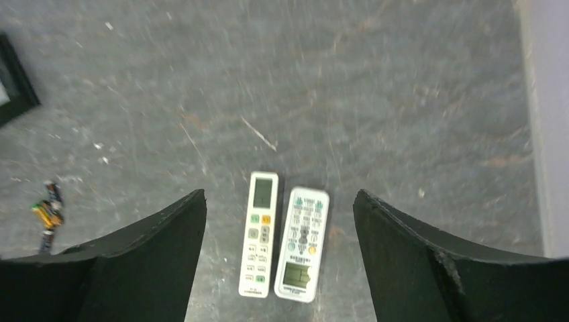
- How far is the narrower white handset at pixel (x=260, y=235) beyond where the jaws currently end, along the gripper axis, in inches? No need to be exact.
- ~3 in
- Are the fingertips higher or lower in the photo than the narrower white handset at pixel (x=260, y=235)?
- Higher
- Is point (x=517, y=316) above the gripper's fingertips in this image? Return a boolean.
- False
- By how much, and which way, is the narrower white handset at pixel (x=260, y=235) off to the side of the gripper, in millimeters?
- 26 mm to the left
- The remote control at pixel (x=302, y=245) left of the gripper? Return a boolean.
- False
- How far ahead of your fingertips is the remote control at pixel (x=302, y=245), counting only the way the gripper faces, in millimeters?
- ~60 mm
